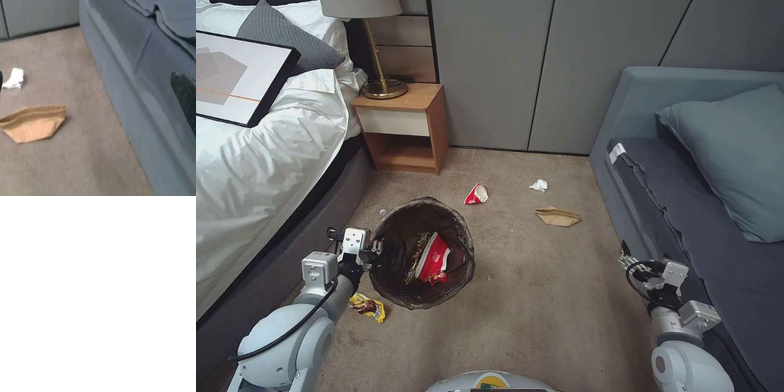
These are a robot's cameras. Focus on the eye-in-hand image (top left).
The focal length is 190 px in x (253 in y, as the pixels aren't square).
Question: Sanity check: how long is the flattened brown paper bag @ (32, 127) really? Round it. Answer in a sentence.
Answer: The true length of the flattened brown paper bag @ (32, 127), not its pixel size, is 21 cm.

